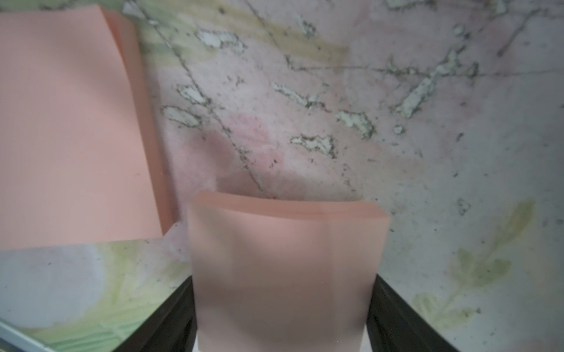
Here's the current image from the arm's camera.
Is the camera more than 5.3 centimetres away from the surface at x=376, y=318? yes
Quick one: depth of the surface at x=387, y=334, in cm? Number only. 7.6
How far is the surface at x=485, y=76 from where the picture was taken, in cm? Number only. 8.3
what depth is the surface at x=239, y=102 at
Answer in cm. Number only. 8.0
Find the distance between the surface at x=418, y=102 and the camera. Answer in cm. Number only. 8.4
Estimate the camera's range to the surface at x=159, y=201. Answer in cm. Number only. 8.1
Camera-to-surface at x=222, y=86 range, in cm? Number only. 7.9
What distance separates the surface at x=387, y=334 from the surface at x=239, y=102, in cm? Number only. 10.3
